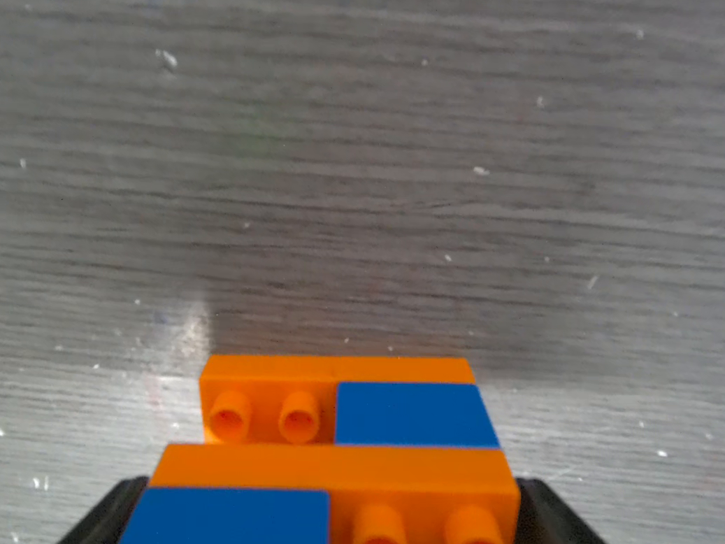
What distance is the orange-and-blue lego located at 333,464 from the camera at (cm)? 8.6 centimeters
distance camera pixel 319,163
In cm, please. 9.9 centimeters
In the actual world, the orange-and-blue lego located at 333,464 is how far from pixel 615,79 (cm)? 8.7 centimeters
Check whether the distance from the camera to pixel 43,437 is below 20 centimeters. yes
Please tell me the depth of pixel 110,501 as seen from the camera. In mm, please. 88 millimeters
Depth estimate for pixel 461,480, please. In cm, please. 8.4 centimeters
